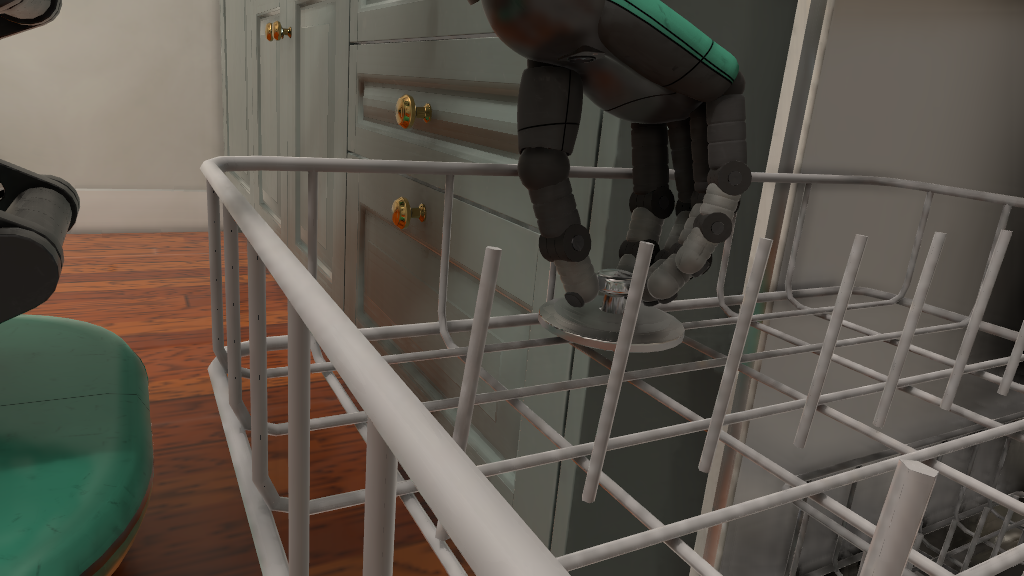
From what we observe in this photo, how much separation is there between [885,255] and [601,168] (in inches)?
10.87

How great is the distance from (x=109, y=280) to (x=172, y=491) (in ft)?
3.397

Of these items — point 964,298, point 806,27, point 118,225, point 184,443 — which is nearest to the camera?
point 806,27

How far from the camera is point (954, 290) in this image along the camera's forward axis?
550mm

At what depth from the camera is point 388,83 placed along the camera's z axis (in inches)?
32.41

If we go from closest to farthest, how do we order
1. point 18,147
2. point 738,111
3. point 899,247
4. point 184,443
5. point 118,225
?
point 738,111 → point 899,247 → point 184,443 → point 18,147 → point 118,225

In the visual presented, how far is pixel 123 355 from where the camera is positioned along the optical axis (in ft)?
2.217

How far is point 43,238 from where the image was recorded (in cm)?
44.2

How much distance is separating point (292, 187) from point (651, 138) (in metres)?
1.120

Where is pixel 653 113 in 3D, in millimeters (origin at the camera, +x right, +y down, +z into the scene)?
(63, -78, 303)

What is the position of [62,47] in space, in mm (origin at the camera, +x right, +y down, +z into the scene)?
(-1316, -704, 1985)

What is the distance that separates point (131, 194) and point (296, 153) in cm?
120.5

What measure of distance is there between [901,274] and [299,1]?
106.1 cm

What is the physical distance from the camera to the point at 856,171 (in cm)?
44.9

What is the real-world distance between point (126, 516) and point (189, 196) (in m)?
2.012

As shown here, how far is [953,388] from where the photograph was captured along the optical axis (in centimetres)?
27.7

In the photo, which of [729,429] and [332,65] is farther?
[332,65]

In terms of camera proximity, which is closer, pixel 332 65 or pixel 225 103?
pixel 332 65

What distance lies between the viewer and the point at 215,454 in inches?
38.85

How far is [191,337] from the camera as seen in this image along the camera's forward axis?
140.1cm

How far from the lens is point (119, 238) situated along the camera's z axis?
2114mm

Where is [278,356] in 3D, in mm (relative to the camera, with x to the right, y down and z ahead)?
(-463, 136, 1346)
